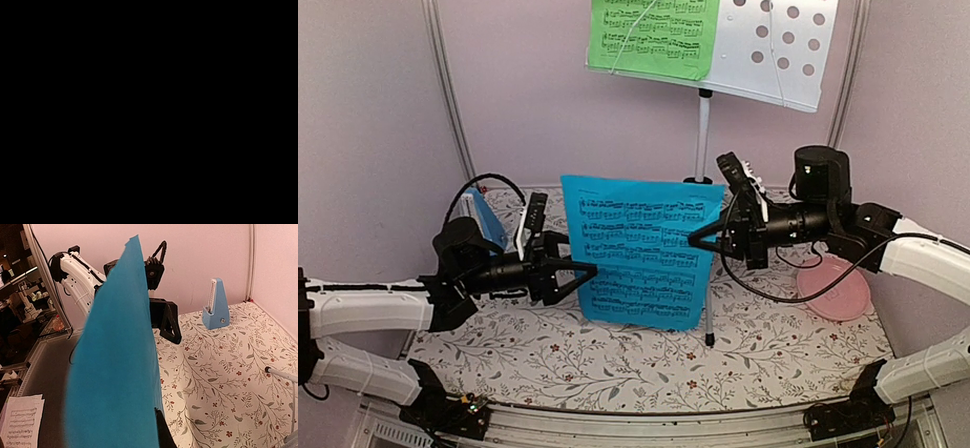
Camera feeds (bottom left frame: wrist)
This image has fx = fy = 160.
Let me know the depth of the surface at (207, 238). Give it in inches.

approximately 23.7 inches

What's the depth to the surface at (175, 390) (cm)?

approximately 44.3 centimeters

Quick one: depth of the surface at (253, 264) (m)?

approximately 0.655 meters

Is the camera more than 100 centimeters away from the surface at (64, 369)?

no

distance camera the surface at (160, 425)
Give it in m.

approximately 0.072 meters

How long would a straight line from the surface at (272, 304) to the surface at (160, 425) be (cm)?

approximately 81.5 centimeters

